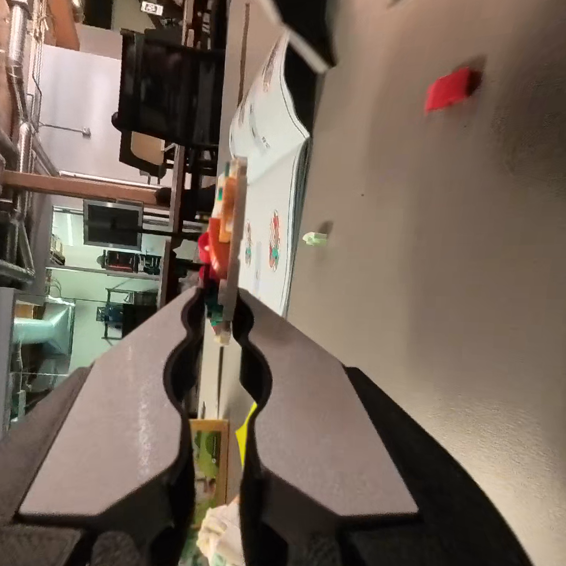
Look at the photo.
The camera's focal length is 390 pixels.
<question>Estimate the real-world distance between pixel (6, 222) and pixel (11, 461). Reply in plain English.</question>
<answer>The vector from pixel (6, 222) to pixel (11, 461) has a length of 5.74 metres.</answer>
<question>Give me the depth of pixel (291, 524). Reply in plain English.</question>
<answer>Relative to the camera, pixel (291, 524) sits at a depth of 0.07 metres.</answer>
<question>If you stretched a string from pixel (166, 401) straight to pixel (291, 524), how long would it be? Reply in plain English.</question>
<answer>The distance of pixel (166, 401) from pixel (291, 524) is about 0.03 metres.</answer>
<question>Give me the range from the camera to pixel (166, 401). Reply in plain English.</question>
<answer>The picture puts pixel (166, 401) at a depth of 0.08 metres.</answer>
<question>Could you estimate how far pixel (323, 542) is from the camera? Reply in plain English.</question>
<answer>From the viewpoint of this photo, pixel (323, 542) is 0.06 metres away.</answer>
